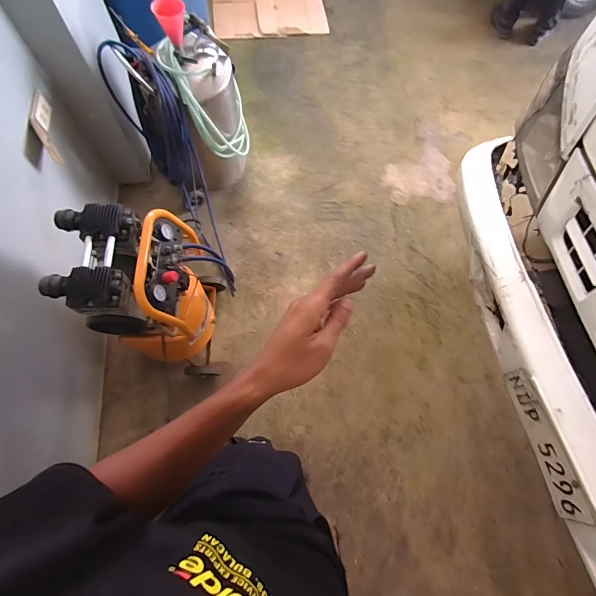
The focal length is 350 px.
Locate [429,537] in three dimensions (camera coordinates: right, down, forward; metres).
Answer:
(0.509, 0.928, 1.346)

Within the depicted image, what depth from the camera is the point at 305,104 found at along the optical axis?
81.24 inches

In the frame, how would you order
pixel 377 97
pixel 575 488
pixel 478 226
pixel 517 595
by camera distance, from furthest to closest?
pixel 377 97 > pixel 517 595 > pixel 478 226 > pixel 575 488

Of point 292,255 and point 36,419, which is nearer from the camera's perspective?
point 36,419

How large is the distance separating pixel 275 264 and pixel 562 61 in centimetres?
114.0

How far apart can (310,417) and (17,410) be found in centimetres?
98.7

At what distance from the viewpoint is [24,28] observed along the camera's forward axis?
1.15m

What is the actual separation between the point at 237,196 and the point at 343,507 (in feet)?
5.02

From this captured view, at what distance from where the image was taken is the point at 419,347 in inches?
61.60

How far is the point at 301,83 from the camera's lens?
217.7 centimetres

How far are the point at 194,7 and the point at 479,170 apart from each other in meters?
1.55

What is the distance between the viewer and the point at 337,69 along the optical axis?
2.26 meters

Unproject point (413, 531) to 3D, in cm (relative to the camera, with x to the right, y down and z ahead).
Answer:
(45.7, 92.4, 137.1)

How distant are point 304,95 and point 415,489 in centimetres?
223.4

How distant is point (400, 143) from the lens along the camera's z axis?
1.98m

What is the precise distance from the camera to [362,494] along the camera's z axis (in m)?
1.39

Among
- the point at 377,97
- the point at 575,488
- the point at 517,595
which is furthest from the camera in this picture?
the point at 377,97

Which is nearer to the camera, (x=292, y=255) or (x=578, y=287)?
(x=578, y=287)

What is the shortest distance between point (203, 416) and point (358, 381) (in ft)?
3.92

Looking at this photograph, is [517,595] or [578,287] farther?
[517,595]

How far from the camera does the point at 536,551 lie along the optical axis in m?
1.39

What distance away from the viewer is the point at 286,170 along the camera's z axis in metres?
1.91

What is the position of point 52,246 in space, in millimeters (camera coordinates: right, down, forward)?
(-834, -176, 1179)
